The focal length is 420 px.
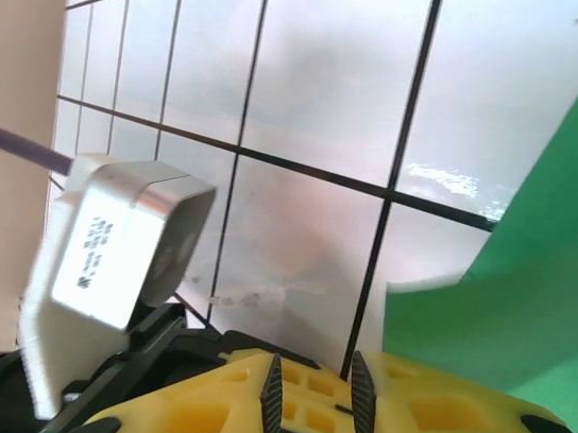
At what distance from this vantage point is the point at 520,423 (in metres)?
0.059

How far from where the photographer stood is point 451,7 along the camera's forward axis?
133 millimetres

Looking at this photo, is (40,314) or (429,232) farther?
(429,232)

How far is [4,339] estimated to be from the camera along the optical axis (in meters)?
0.661

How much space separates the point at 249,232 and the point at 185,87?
11.5 centimetres

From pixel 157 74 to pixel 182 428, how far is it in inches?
10.86

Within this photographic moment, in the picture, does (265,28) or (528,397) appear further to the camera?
(265,28)

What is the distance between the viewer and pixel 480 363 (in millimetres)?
120

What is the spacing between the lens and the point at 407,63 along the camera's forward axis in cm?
14.4

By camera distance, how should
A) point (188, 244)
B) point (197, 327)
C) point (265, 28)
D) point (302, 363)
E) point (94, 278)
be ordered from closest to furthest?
point (94, 278), point (188, 244), point (302, 363), point (265, 28), point (197, 327)

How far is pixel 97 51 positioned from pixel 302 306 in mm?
355

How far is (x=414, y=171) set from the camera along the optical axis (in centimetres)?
14.1

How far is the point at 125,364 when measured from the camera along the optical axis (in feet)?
0.462

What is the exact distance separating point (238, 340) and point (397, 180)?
0.280 feet

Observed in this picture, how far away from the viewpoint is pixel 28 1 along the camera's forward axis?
1.822 feet

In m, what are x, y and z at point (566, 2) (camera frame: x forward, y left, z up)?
(0.107, -0.074, 0.057)

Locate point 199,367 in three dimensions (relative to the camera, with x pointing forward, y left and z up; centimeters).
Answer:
(14.6, 3.1, -5.2)

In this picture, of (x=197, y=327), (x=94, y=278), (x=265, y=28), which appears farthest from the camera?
(x=197, y=327)

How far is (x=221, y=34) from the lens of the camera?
23.8cm

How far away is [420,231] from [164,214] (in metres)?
0.083

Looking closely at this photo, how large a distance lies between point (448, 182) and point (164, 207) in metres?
0.086

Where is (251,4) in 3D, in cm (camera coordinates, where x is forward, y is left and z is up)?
(21.7, 1.9, 10.9)

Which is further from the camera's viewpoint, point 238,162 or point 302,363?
point 238,162
